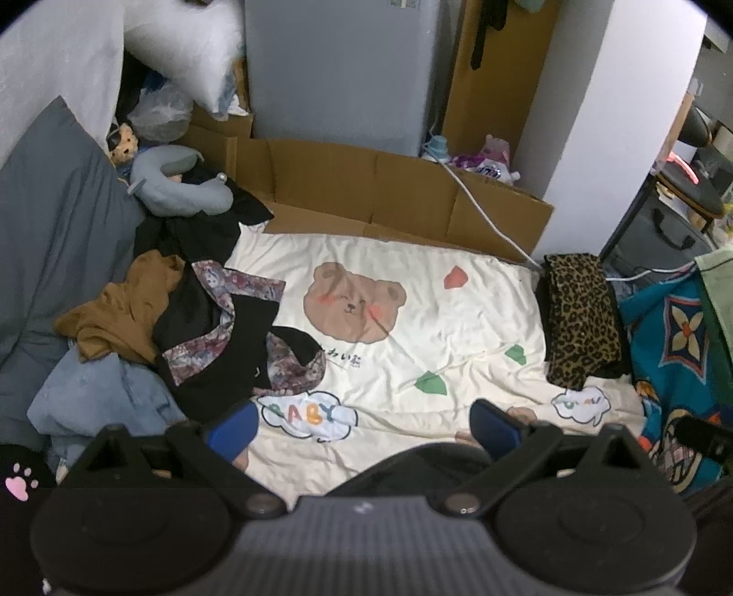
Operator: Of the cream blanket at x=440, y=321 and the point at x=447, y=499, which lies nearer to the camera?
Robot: the point at x=447, y=499
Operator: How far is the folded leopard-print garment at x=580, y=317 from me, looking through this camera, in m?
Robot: 0.690 meters
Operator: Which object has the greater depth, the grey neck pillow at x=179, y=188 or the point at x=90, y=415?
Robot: the grey neck pillow at x=179, y=188
